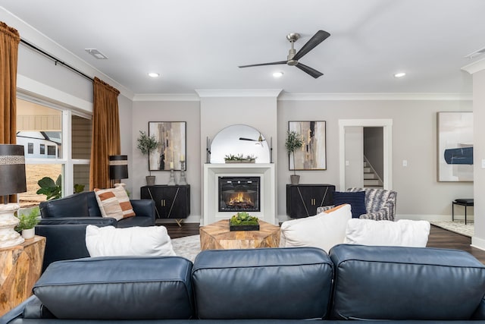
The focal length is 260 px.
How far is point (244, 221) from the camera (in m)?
2.695
